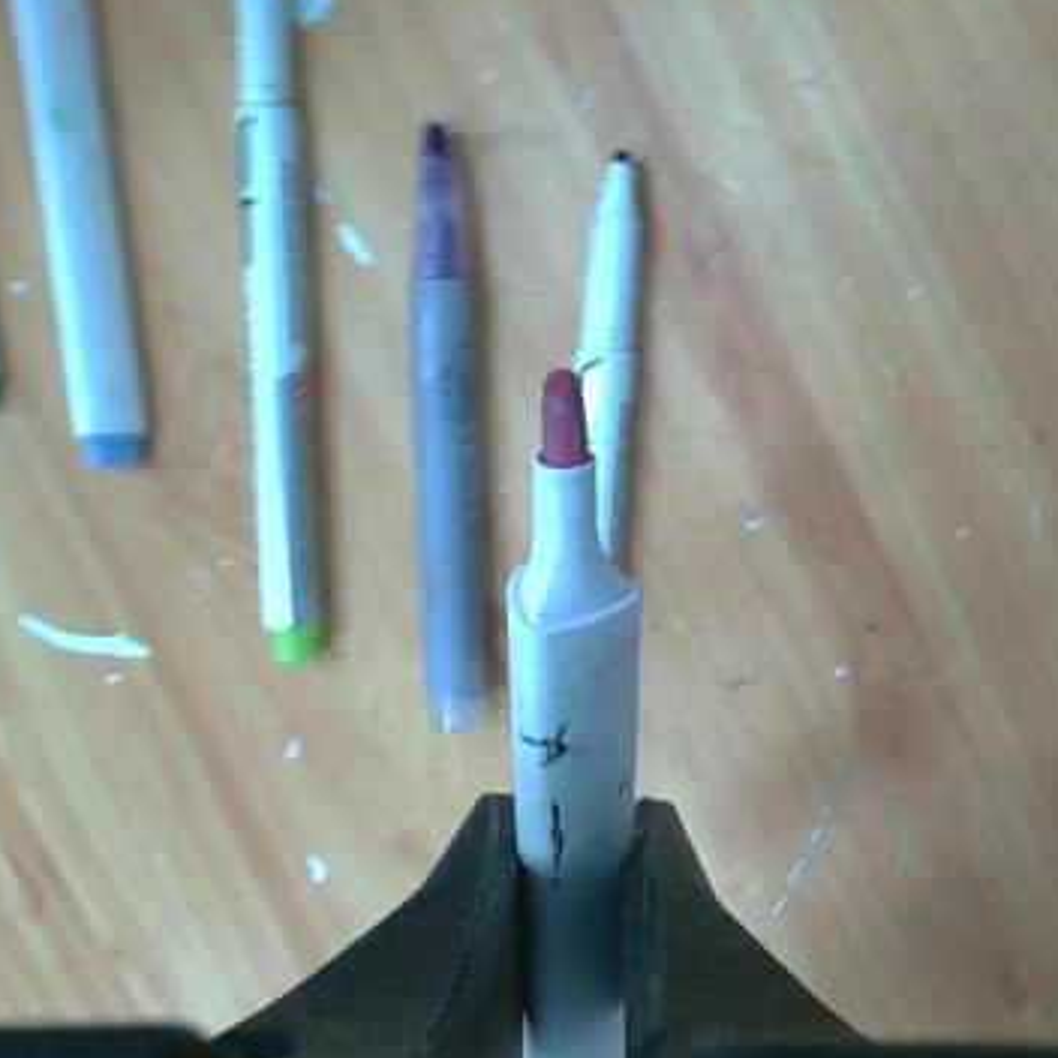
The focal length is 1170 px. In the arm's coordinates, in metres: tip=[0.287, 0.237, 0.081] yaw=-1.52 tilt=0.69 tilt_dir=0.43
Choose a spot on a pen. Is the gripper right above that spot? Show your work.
Pen: pixel (79, 127)
Where the gripper would land: (707, 706)
Gap right in the picture: about -0.119 m
Gap up in the picture: about 0.104 m
Picture right, in the arm's axes = (cos(yaw), sin(yaw)) = (cos(-1.52), sin(-1.52)) = (0.051, -0.999)
Picture up, in the arm's axes = (-sin(yaw), cos(yaw)) = (0.999, 0.051)
Move = gap right * picture right + gap up * picture up = -0.119 * (0.051, -0.999) + 0.104 * (0.999, 0.051) = (0.098, 0.124) m
New position = tip + move = (0.287, 0.237) + (0.098, 0.124) = (0.385, 0.361) m
Length of the move = sqrt(0.098^2 + 0.124^2) = 0.158 m
Lined up (within 0.02 m)? 0.158 >= 0.02, so no
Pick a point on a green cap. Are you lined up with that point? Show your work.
Green cap: pixel (293, 647)
Where the gripper would land: (707, 706)
Gap right in the picture: about -0.081 m
Gap up in the picture: about 0.008 m
Picture right, in the arm's axes = (cos(yaw), sin(yaw)) = (cos(-1.52), sin(-1.52)) = (0.051, -0.999)
Picture up, in the arm's axes = (-sin(yaw), cos(yaw)) = (0.999, 0.051)
Move = gap right * picture right + gap up * picture up = -0.081 * (0.051, -0.999) + 0.008 * (0.999, 0.051) = (0.004, 0.081) m
New position = tip + move = (0.287, 0.237) + (0.004, 0.081) = (0.291, 0.318) m
Length of the move = sqrt(0.004^2 + 0.081^2) = 0.081 m
Lined up (within 0.02 m)? 0.081 >= 0.02, so no
